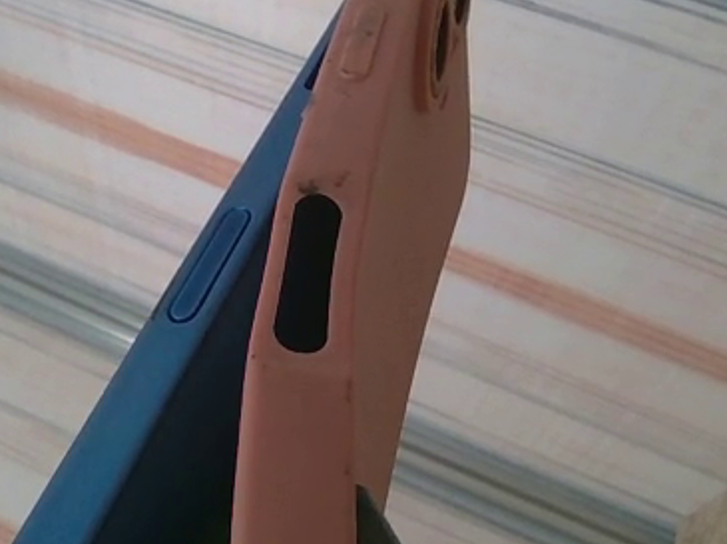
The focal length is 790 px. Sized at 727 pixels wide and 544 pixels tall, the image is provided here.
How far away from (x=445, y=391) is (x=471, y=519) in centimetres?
15.0

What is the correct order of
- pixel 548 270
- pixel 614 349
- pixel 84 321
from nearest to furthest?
pixel 548 270 < pixel 614 349 < pixel 84 321

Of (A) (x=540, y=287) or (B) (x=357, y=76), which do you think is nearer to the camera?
(B) (x=357, y=76)

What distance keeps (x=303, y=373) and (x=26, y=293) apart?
88.8cm

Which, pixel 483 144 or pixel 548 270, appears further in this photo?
pixel 548 270

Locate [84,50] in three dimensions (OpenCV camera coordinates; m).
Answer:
(-0.217, -0.172, 0.590)

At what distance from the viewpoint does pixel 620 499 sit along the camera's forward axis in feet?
2.615

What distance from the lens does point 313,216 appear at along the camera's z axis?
0.285ft

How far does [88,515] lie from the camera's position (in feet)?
0.254

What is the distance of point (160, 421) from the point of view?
8.5 cm

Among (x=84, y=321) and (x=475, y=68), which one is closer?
(x=475, y=68)

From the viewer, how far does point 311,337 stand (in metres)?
0.079

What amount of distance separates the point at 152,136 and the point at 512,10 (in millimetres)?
324

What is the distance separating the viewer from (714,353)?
59.2cm

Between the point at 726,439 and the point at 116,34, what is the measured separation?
0.577 m

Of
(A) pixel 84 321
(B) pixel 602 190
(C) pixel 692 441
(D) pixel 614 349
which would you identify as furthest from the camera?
(A) pixel 84 321

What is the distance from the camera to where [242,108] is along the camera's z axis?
1.889 feet

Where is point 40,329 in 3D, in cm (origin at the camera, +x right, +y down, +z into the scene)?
(-37.0, 6.6, 86.9)

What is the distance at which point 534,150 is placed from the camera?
51.1 centimetres

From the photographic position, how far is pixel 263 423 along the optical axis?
7.3 centimetres

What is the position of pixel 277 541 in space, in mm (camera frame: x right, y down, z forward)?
(-8, 23, 68)

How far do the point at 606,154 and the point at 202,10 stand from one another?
0.279m

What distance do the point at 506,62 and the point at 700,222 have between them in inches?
6.30
